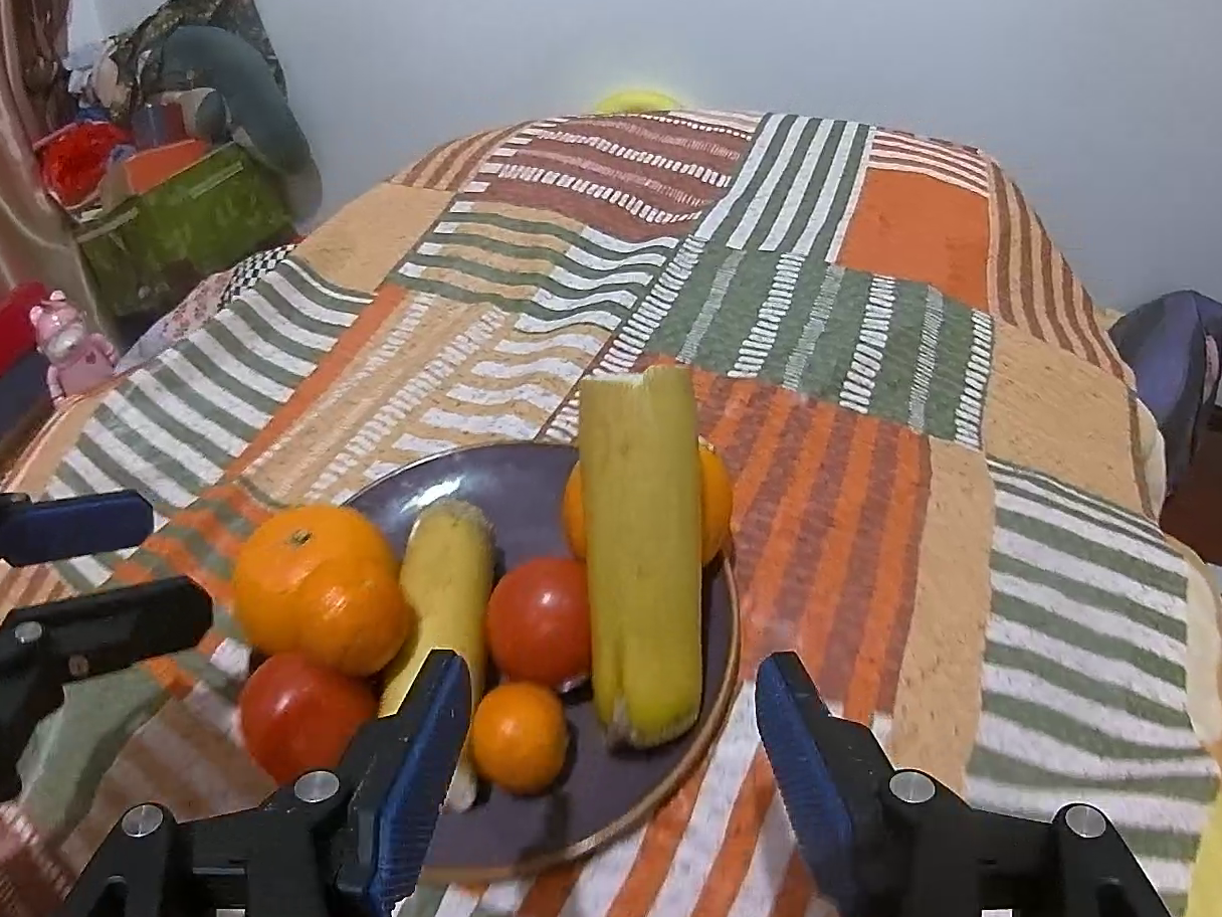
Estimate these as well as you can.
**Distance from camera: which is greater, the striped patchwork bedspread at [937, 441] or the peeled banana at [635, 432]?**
striped patchwork bedspread

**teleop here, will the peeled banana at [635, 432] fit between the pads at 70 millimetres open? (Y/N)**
Y

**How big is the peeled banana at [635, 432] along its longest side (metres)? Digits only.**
0.106

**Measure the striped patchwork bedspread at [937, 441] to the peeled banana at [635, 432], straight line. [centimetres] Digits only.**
21.8

